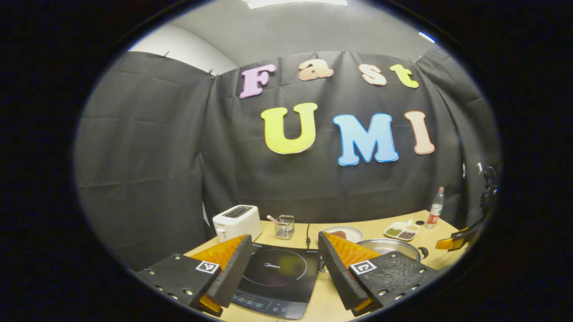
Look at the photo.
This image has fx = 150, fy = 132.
Could you estimate how far pixel (x=375, y=91) is from the camera? Give it in mm. No need to be exact.
about 692 millimetres

pixel (x=392, y=198) further from lens than pixel (x=290, y=64)
Write 1 for yes and 0 for no.
0

Pick the farther one: pixel (x=234, y=83) or pixel (x=282, y=141).
pixel (x=234, y=83)

Which is at a greater distance from the camera, pixel (x=211, y=172) or pixel (x=228, y=260)?
pixel (x=211, y=172)

